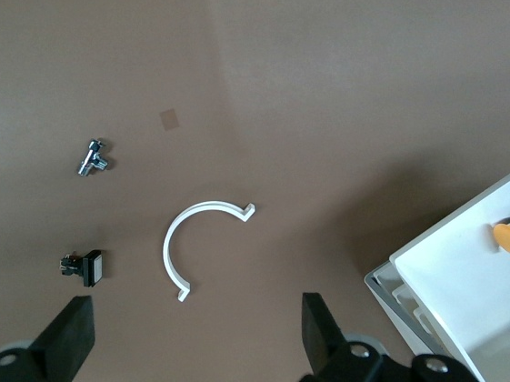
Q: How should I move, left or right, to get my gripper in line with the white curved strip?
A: Right
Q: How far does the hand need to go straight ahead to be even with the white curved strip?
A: 0.399 m
